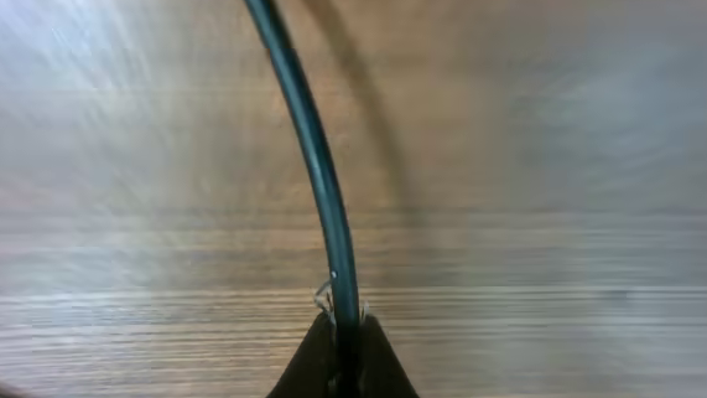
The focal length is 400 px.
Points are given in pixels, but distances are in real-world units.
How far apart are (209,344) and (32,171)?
73mm

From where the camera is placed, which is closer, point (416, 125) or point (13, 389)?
point (416, 125)

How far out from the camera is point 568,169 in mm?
120

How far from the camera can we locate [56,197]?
11.2 cm

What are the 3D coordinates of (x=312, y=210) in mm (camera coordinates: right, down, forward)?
(-12, 3, 118)

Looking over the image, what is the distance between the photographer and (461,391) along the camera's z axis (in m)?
0.15

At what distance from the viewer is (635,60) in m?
0.11

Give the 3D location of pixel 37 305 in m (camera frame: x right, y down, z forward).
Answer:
(-0.098, 0.033, 0.123)

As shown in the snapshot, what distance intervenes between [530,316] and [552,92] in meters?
0.07

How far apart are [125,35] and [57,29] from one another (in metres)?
0.02

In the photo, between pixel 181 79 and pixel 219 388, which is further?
pixel 219 388

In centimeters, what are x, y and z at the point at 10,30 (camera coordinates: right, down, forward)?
(-8.4, -4.1, 9.6)

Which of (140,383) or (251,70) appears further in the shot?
(140,383)

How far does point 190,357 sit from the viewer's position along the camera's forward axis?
134 millimetres

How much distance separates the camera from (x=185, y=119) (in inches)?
4.20

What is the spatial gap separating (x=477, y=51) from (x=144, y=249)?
111 mm

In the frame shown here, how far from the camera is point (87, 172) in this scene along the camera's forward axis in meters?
0.11

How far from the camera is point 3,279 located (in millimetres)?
119

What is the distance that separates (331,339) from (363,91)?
0.06m

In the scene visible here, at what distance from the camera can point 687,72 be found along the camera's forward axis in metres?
0.11

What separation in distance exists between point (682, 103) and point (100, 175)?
16.7 cm
